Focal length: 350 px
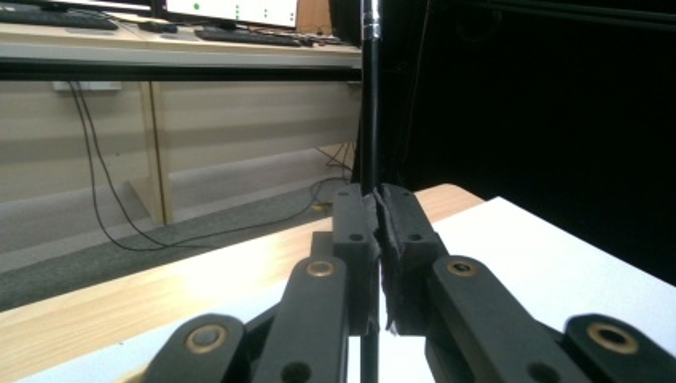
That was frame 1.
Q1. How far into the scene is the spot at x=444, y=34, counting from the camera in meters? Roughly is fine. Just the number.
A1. 1.3

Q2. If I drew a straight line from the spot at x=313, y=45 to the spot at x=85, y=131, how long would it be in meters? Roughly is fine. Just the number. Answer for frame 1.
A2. 1.0

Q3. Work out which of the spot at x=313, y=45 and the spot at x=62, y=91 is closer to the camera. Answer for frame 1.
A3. spot at x=62, y=91

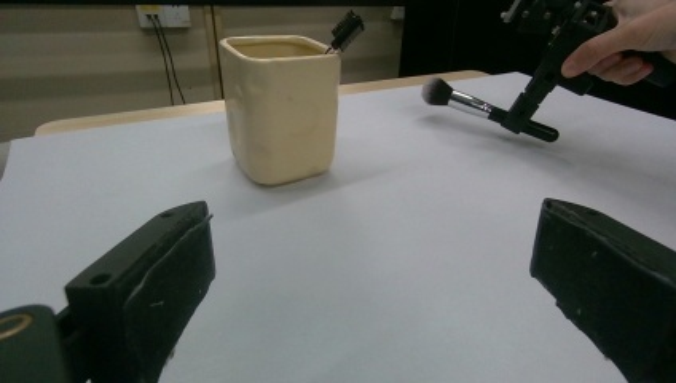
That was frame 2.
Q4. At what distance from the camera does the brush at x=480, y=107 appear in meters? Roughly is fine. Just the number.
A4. 0.4

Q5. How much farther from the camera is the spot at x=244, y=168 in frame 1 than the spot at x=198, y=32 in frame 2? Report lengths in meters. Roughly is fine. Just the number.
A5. 0.4

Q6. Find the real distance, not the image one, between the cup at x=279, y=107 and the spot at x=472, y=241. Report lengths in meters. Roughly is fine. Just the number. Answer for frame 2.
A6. 0.2

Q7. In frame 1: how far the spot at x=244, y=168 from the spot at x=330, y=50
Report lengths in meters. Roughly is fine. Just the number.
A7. 0.7

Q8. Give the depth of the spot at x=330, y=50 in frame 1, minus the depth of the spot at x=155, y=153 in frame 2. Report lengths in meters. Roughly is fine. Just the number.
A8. 1.2

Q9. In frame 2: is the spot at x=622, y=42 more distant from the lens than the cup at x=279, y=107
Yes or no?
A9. yes

